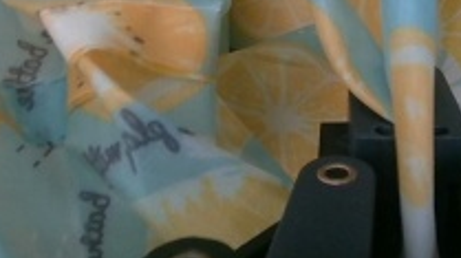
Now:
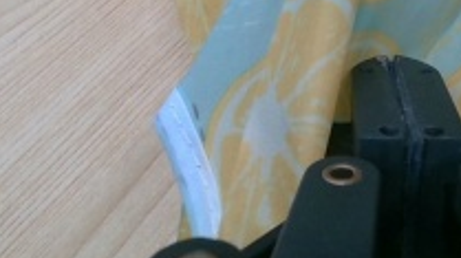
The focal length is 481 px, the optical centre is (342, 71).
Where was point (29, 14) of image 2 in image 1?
out of view
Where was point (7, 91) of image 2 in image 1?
out of view
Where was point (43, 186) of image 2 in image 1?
out of view
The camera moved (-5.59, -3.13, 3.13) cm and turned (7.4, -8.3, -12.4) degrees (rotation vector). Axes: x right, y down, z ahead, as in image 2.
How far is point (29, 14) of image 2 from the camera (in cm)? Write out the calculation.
Same point in image 1: out of view, so can't triangulate
Depth by eye ≈ 18.3 cm
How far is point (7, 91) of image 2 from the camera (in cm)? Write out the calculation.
Same point in image 1: out of view, so can't triangulate
Depth by eye ≈ 17.0 cm
